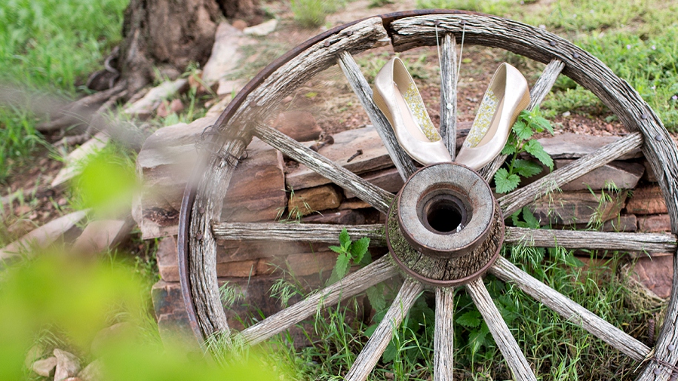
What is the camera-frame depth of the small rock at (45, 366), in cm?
245.3
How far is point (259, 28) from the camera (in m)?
3.925
